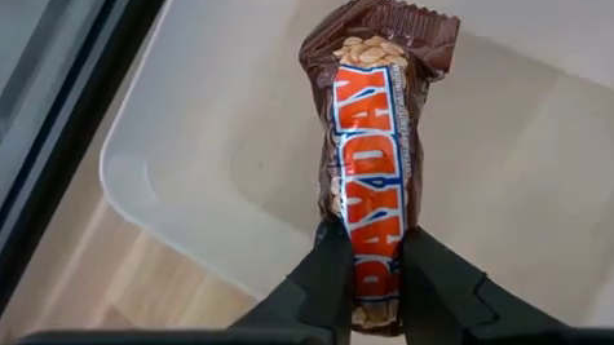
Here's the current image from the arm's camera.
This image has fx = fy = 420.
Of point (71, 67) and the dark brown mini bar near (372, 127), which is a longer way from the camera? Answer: point (71, 67)
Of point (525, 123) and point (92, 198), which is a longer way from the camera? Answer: point (92, 198)
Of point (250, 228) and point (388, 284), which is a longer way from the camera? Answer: point (250, 228)
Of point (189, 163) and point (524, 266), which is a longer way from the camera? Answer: point (189, 163)
